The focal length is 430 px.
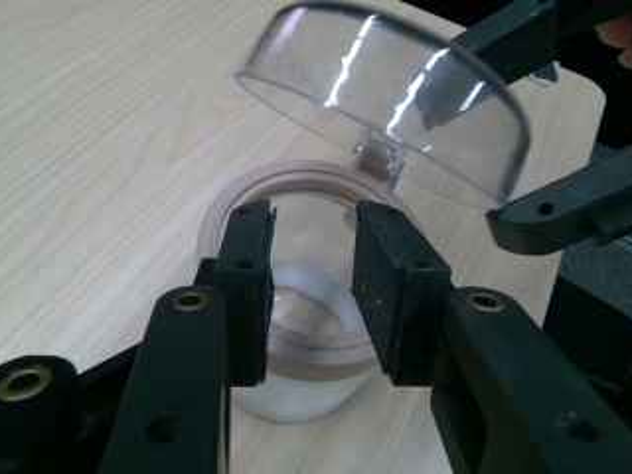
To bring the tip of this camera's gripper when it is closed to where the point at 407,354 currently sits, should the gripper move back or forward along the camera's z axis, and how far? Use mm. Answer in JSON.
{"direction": "back", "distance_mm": 25}

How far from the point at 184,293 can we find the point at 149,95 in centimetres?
27.3

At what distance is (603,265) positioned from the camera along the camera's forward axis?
1172 millimetres

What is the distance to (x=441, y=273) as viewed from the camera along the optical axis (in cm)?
8.2

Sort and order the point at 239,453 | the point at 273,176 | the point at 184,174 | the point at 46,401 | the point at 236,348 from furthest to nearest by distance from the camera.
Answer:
the point at 184,174, the point at 239,453, the point at 273,176, the point at 236,348, the point at 46,401

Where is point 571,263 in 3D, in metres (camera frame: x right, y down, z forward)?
(0.663, 0.069, 1.162)

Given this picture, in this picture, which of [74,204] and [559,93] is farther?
[559,93]

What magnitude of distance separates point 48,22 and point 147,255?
0.801 ft

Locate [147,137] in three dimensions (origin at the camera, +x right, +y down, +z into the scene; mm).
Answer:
(-114, -67, 281)

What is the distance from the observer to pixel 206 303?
0.242 feet

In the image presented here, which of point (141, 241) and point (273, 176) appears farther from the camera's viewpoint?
point (141, 241)

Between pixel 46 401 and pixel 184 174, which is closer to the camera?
pixel 46 401

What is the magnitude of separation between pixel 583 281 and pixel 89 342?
1224 millimetres

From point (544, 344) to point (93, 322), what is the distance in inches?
8.09

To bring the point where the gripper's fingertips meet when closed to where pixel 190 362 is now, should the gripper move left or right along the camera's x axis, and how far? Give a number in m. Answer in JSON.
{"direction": "left", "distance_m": 0.019}

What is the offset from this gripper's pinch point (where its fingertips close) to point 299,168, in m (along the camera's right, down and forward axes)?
(-0.008, -0.028, 0.049)

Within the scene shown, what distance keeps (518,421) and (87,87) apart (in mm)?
337

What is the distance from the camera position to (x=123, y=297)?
218mm

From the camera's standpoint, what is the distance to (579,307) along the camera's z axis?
430 mm

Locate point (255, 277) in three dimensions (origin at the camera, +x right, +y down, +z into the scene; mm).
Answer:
(-11, 8, 80)

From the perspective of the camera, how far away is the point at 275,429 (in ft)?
0.65

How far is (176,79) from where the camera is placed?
1.039 feet

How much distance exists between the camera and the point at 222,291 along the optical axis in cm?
8.0

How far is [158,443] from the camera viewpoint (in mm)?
50

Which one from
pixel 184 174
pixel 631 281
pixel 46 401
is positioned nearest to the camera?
pixel 46 401

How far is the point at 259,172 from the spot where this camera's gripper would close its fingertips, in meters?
0.06

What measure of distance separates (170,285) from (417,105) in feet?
0.55
